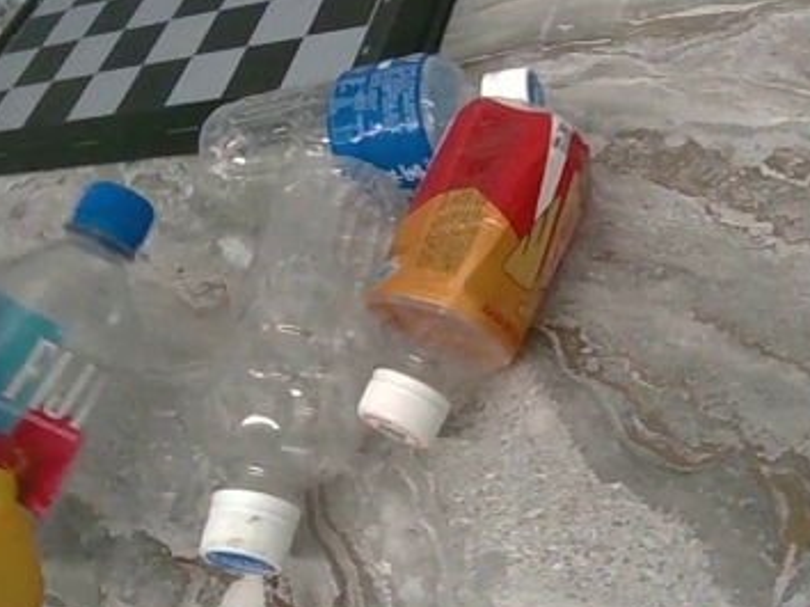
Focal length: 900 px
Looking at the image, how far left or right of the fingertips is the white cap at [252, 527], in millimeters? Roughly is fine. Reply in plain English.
Compared with the fingertips, the white cap at [252, 527] sits off to the side by 72 mm to the left.
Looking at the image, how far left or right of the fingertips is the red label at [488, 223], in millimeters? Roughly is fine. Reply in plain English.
Compared with the fingertips, the red label at [488, 223] sits off to the side by 7 mm to the right.
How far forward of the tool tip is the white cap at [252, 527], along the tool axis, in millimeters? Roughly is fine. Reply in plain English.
The remaining forward travel before the fingers are even with the white cap at [252, 527] is 153 mm.
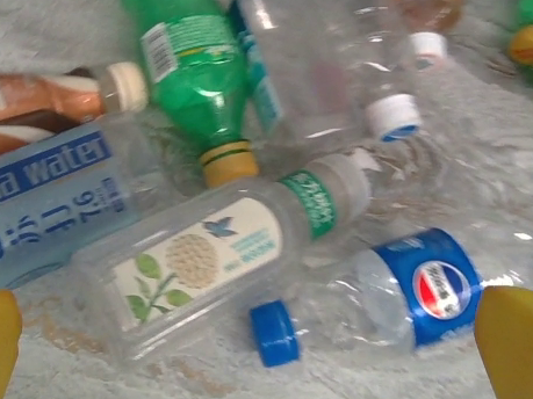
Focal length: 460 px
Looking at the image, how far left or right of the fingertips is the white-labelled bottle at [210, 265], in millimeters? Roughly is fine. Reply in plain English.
Compared with the fingertips, the white-labelled bottle at [210, 265] sits off to the side by 15 mm to the left.
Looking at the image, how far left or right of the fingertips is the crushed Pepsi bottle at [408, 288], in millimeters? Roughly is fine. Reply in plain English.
Compared with the fingertips, the crushed Pepsi bottle at [408, 288] sits off to the side by 79 mm to the right.
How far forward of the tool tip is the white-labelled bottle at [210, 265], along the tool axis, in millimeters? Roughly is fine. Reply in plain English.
The remaining forward travel before the fingers are even with the white-labelled bottle at [210, 265] is 89 mm.
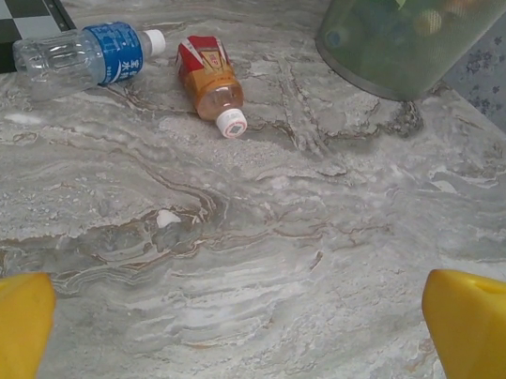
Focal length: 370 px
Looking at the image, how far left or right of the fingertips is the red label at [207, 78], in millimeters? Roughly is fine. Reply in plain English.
Compared with the fingertips, the red label at [207, 78] sits off to the side by 32 mm to the left.
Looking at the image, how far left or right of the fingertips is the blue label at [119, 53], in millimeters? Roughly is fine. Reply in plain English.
Compared with the fingertips, the blue label at [119, 53] sits off to the side by 125 mm to the left.
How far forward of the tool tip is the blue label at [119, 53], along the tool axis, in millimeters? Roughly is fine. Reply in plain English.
The remaining forward travel before the fingers are even with the blue label at [119, 53] is 332 mm.
